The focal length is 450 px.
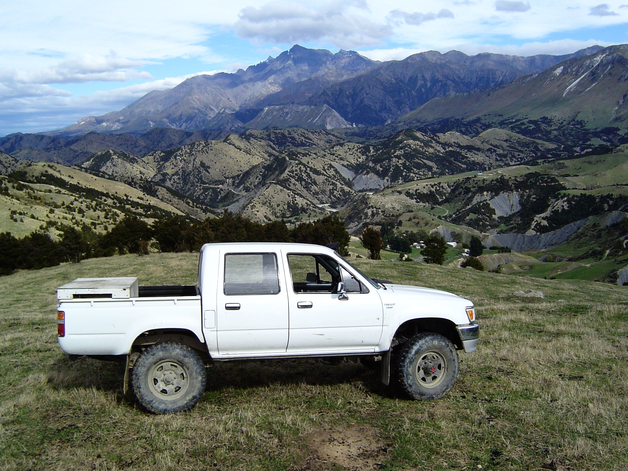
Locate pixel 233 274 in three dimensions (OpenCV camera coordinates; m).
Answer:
(-1.29, 0.62, 7.24)

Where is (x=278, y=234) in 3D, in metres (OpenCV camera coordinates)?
(-5.96, -0.23, 75.94)

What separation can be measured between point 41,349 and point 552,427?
1132 centimetres

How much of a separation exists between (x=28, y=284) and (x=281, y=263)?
35.7 metres

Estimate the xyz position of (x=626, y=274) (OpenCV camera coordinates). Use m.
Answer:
(54.98, 6.83, 79.50)

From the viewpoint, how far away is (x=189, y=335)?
7.17 m

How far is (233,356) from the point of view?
7.03m

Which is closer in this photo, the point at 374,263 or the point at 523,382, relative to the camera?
the point at 523,382

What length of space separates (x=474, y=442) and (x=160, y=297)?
4984mm

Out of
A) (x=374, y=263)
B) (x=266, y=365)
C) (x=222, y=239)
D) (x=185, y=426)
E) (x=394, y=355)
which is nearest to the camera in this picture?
(x=185, y=426)

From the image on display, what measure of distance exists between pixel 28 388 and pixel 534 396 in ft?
28.6

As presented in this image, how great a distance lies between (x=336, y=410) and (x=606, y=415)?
13.0 feet

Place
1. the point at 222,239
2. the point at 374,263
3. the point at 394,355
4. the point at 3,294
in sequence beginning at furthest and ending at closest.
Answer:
the point at 222,239 → the point at 374,263 → the point at 3,294 → the point at 394,355

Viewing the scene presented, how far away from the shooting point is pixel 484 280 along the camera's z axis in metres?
37.2

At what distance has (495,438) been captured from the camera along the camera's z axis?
608cm

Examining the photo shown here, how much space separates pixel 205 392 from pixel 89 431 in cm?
198

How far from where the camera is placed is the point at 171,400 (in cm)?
698

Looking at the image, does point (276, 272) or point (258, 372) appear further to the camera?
point (258, 372)

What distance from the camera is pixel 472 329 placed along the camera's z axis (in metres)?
7.88

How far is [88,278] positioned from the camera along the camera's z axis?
7.73 m

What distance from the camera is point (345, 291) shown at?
24.2ft

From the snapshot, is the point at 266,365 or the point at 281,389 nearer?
the point at 281,389

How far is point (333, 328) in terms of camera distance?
7273mm
